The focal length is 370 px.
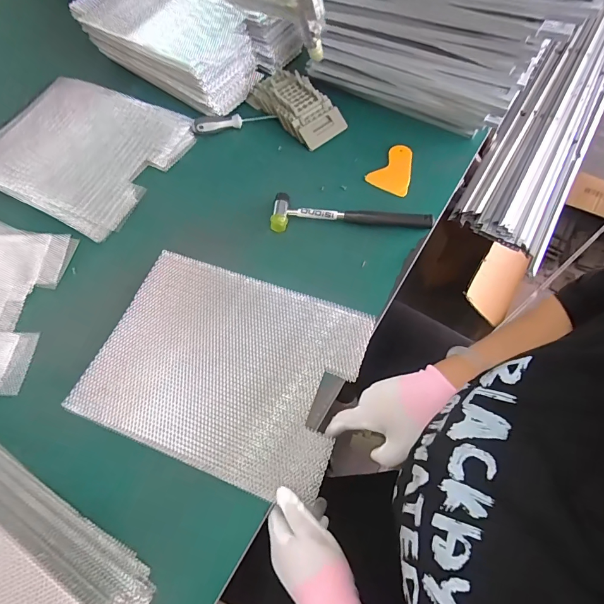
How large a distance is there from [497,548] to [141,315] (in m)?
0.472

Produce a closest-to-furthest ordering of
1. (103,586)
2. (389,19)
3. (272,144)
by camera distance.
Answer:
(103,586)
(389,19)
(272,144)

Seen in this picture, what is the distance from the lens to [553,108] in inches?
32.81

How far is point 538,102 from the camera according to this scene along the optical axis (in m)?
0.832

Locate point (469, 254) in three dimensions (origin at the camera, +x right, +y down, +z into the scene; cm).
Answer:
(49.8, -14.0, 111.1)

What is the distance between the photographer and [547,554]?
22.3 cm

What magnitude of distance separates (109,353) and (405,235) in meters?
0.456

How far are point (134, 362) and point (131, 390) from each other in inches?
1.51

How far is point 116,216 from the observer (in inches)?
23.20

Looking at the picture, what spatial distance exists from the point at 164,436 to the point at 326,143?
0.522 m

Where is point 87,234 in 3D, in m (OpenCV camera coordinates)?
(-0.333, -0.104, 0.579)

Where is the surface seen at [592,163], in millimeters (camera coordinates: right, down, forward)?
(1022, -488, 1313)

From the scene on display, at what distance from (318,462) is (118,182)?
53.5 cm

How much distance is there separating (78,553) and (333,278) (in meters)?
0.466

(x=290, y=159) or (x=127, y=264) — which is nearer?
(x=127, y=264)

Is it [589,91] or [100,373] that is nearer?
[100,373]

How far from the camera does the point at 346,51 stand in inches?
25.01

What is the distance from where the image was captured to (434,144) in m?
0.676

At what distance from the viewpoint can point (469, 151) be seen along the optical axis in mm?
650

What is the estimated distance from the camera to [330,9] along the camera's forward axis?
0.579m

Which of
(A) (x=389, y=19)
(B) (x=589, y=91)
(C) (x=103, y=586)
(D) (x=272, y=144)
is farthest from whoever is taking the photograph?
(B) (x=589, y=91)

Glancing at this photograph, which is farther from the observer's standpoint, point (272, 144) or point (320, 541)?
point (272, 144)

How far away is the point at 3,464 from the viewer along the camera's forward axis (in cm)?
43.6
